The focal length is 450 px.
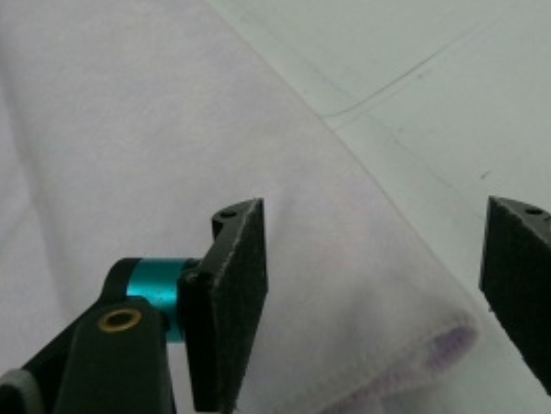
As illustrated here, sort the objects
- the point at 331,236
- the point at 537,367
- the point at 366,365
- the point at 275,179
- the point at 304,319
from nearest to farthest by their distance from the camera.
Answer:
1. the point at 537,367
2. the point at 366,365
3. the point at 304,319
4. the point at 331,236
5. the point at 275,179

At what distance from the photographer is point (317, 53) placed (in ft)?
0.698

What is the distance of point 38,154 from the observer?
222mm

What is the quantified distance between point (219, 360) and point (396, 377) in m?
0.055

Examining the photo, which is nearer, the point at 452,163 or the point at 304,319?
the point at 304,319

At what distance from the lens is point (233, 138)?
19.3cm

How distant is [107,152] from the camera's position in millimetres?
210

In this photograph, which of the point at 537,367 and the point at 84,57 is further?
the point at 84,57

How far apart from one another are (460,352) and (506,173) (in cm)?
7.1

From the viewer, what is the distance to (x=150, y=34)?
0.823 feet

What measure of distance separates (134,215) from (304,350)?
0.098 metres

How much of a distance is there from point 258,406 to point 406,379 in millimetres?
37

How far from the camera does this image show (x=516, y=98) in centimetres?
16.8

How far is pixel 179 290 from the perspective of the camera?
0.072m

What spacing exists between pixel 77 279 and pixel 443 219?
13.7cm

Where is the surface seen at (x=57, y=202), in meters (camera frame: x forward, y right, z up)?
(0.203, -0.091, 0.002)

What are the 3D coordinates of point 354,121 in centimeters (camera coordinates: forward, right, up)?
(18.5, 3.3, 3.5)

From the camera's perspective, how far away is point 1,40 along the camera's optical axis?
284mm

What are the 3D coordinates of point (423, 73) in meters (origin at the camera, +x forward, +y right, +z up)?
(0.188, 0.063, 0.057)

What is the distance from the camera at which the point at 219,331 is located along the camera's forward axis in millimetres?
72

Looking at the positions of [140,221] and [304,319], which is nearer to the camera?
[304,319]

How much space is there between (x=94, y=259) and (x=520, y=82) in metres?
0.181

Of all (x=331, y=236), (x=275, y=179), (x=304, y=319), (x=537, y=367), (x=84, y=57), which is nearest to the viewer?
(x=537, y=367)
